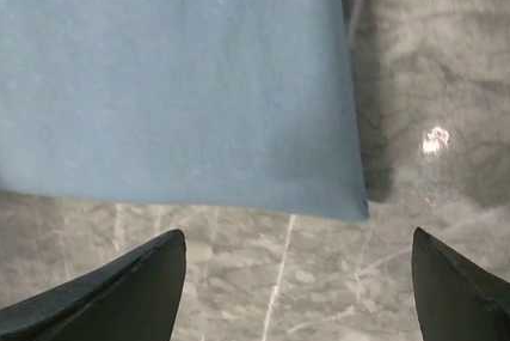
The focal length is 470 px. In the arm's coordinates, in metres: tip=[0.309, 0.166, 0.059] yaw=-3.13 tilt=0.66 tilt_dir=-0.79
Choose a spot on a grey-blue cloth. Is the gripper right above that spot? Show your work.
Grey-blue cloth: at (124, 49)
Where the gripper would land: (343, 200)
Offset right in the picture ≈ -0.096 m
Offset up in the picture ≈ 0.050 m
Picture right, in the arm's axes = (cos(yaw), sin(yaw)) = (cos(-3.13), sin(-3.13)) = (-1.000, -0.012)
Picture up, in the arm's axes = (-sin(yaw), cos(yaw)) = (0.012, -1.000)
Move = offset right * picture right + offset up * picture up = -0.096 * (-1.000, -0.012) + 0.050 * (0.012, -1.000) = (0.097, -0.049) m
Target = tip + move = (0.309, 0.166) + (0.097, -0.049) = (0.406, 0.117) m
Length of the move = sqrt(0.097^2 + (-0.049)^2) = 0.109 m
Lined up (within 0.02 m)? 0.109 >= 0.02, so no
